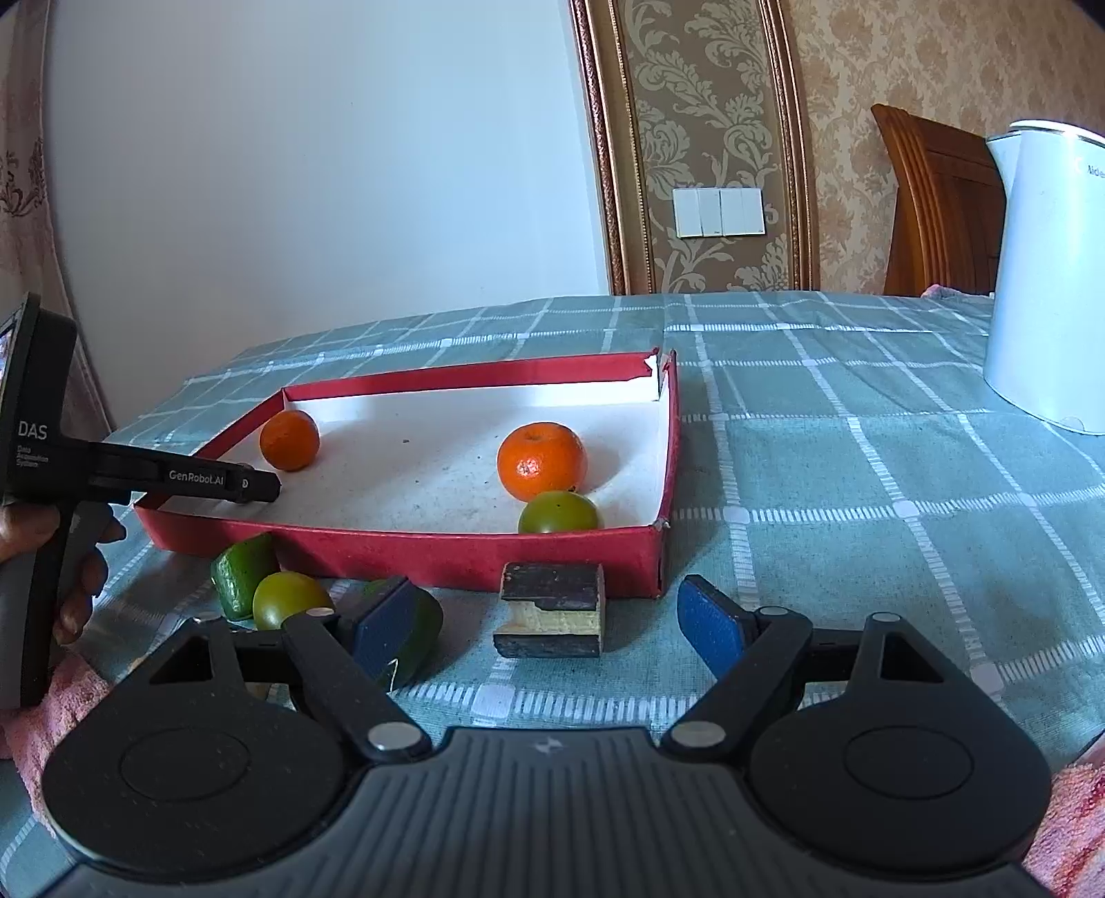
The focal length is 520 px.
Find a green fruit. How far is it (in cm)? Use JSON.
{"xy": [558, 510], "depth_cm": 20.2}
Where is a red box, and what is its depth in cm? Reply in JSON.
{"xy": [373, 506], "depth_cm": 28.1}
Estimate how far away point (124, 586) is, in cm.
23.5
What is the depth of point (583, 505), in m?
0.20
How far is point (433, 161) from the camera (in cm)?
81.6
